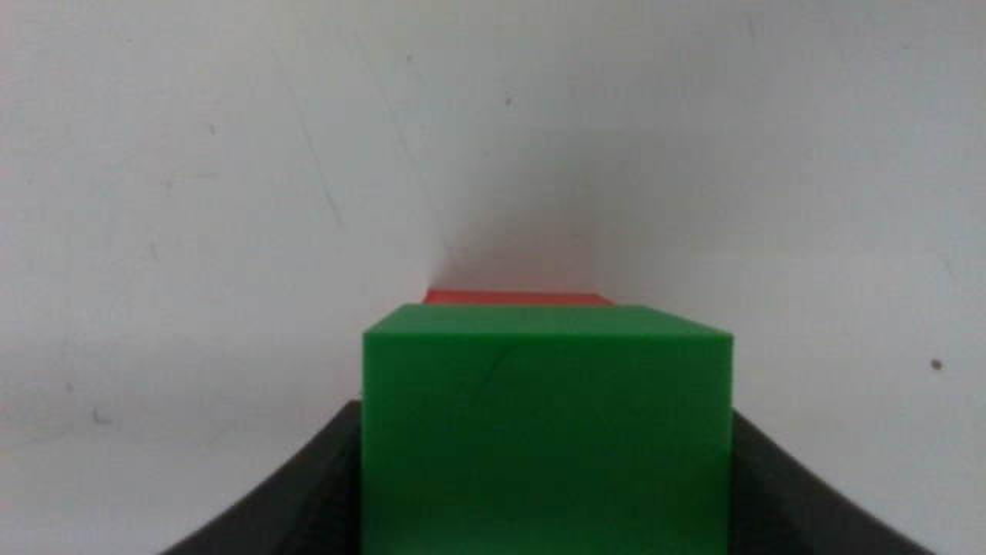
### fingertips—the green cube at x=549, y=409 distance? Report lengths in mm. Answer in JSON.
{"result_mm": 19}

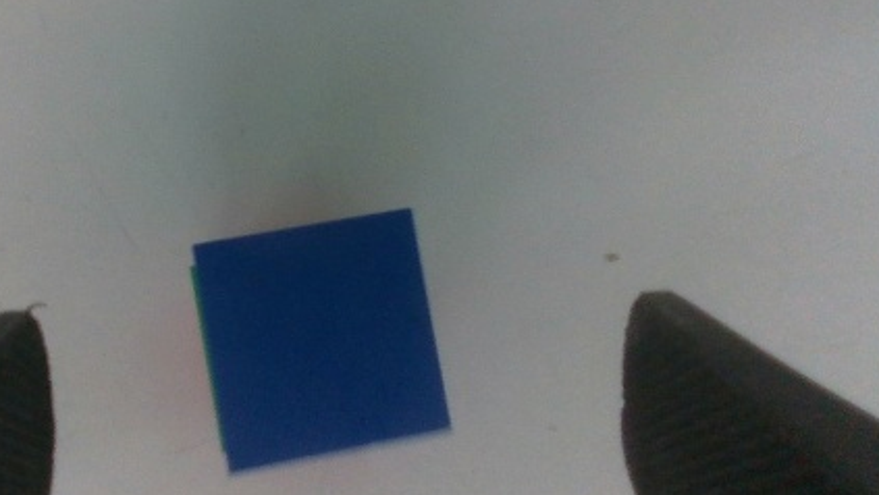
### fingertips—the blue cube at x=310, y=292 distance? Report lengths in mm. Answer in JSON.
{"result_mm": 114}

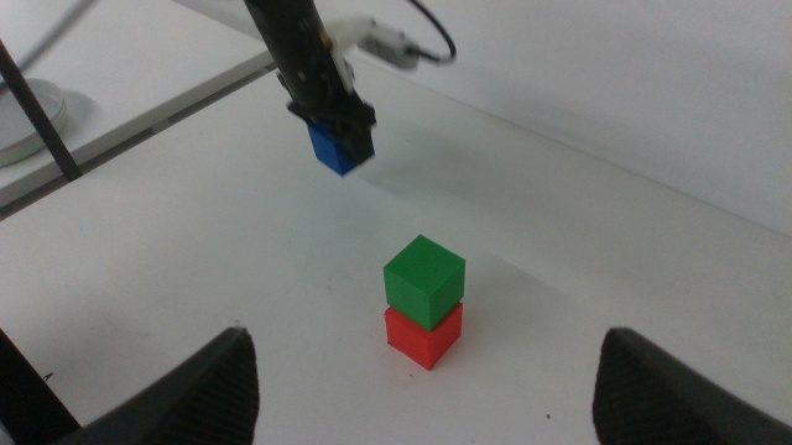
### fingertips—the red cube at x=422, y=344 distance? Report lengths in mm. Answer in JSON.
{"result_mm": 378}

